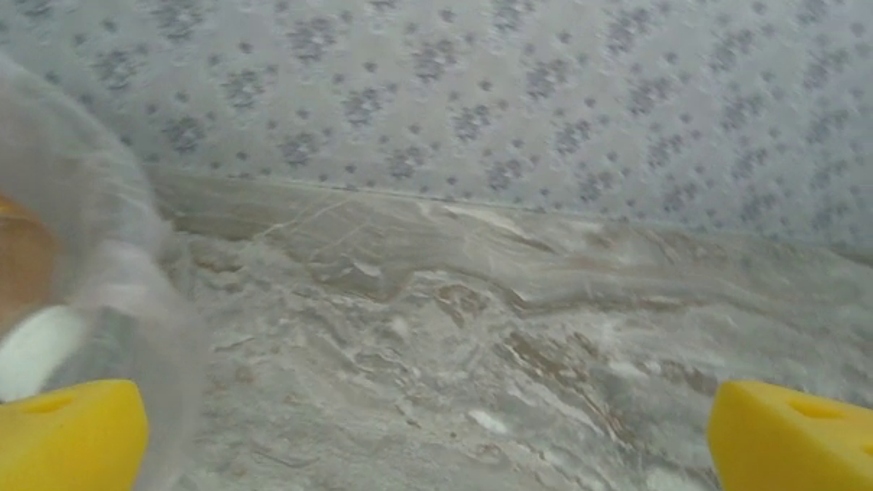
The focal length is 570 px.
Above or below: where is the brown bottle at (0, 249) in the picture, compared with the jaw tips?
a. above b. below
a.
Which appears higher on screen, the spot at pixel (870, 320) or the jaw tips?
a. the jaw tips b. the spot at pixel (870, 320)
b.
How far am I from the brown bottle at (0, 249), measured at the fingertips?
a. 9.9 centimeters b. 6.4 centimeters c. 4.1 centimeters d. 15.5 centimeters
d.
